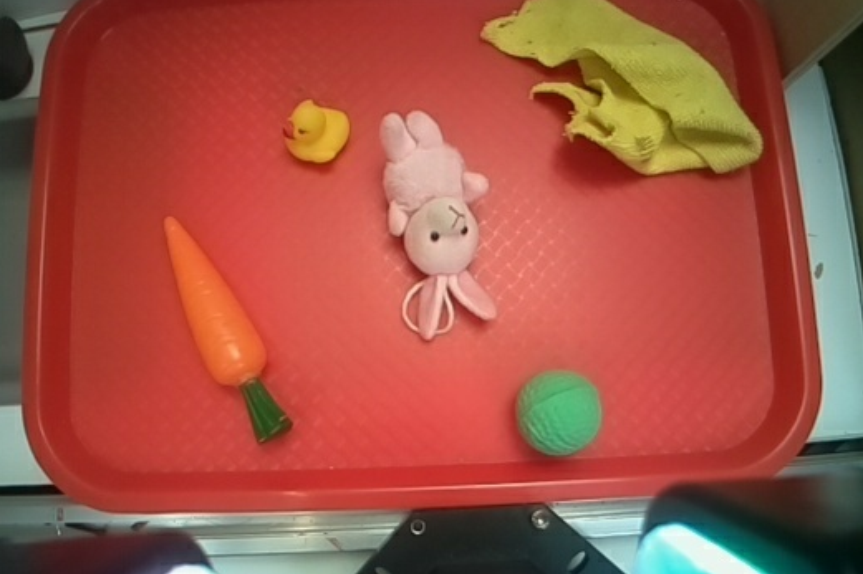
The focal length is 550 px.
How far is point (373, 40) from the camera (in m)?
0.29
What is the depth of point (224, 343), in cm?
25.1
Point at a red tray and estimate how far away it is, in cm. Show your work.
Pixel: (764, 272)
Opposite edges: (29, 242), (800, 213)
Apparent size = √((800 - 29)² + (242 - 213)²) = 772 px
Actual size ≈ 40.1 cm
Distance from the camera = focal length × actual size / apparent size = 550 × 40.1 / 772 = 28.6 cm
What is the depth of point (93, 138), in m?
0.29
